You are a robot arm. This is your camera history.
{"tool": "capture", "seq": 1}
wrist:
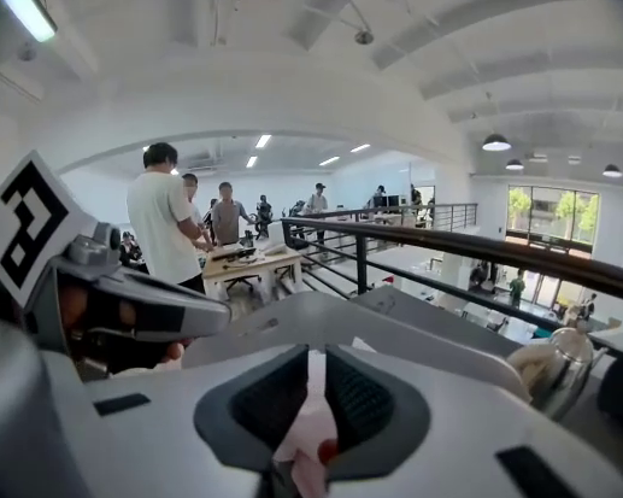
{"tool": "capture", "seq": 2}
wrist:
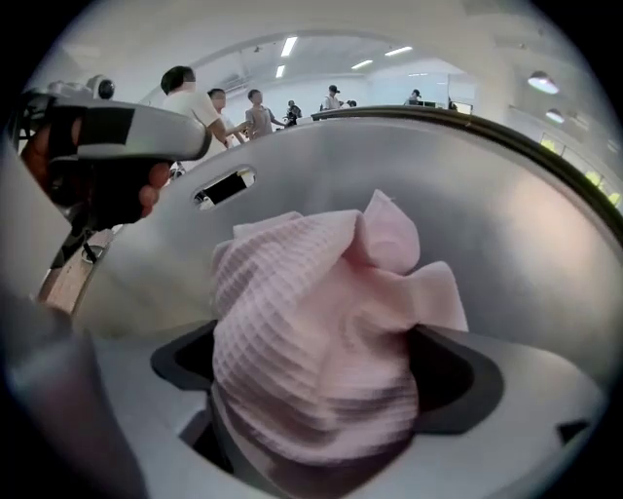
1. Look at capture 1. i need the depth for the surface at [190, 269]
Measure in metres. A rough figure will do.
In camera coordinates, the surface at [190, 269] has a depth of 1.1 m.
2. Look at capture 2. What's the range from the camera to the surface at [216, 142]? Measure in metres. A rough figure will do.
The range from the camera to the surface at [216, 142] is 0.8 m.
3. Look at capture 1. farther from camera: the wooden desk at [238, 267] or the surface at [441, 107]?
Comparing the surface at [441, 107] and the wooden desk at [238, 267], the more distant object is the surface at [441, 107].
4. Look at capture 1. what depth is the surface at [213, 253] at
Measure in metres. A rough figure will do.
Seen from the camera, the surface at [213, 253] lies at a depth of 1.8 m.
